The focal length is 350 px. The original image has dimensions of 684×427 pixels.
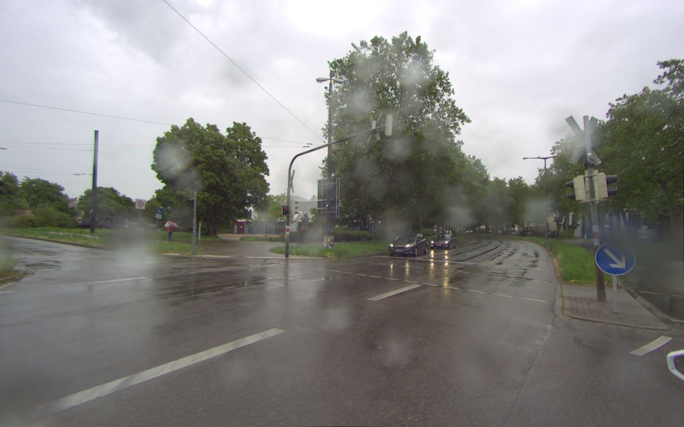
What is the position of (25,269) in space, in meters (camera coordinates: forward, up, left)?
(10.89, -1.60, 9.91)

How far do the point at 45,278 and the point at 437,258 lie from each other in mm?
16048

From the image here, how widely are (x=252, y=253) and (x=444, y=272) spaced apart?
10.7 m

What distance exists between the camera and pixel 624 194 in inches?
1635

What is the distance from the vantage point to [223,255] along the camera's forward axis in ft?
57.5

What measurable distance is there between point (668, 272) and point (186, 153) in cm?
3660

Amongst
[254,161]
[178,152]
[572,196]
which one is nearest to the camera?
[572,196]

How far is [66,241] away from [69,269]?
1820cm

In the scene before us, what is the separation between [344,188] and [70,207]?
165 ft

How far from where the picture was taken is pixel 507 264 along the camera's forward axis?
24.6 feet

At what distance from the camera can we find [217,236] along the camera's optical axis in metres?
36.8

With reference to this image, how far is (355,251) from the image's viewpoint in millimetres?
21982

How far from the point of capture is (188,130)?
37.4 m

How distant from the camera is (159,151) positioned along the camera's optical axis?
118 ft

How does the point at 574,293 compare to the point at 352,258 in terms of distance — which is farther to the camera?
the point at 352,258

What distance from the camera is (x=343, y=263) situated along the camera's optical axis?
21.1 m

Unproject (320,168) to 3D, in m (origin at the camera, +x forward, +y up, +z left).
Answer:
(34.50, 4.51, 2.35)

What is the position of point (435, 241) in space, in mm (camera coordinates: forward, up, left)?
(31639, -2176, -8203)

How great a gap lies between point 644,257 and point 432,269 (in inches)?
303

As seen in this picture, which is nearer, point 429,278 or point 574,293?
point 574,293

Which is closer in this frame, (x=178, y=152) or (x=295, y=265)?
(x=295, y=265)

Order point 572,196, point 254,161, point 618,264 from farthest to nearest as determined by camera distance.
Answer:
point 254,161 → point 572,196 → point 618,264

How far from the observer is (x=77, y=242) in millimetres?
24209
